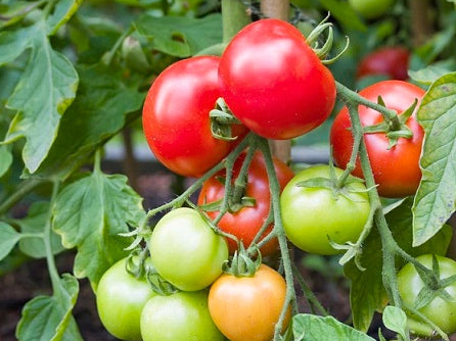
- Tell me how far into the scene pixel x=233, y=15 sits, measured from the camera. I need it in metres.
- The camera is 0.889 metres from pixel x=233, y=15.
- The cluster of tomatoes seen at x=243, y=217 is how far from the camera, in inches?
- Looks like 31.6 inches.
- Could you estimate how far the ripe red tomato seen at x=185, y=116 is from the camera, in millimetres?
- About 793 millimetres.
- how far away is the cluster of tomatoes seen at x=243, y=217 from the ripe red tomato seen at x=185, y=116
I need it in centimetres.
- They're about 6.9 centimetres apart.
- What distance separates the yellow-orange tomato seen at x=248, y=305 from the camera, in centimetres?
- 75.8 centimetres.
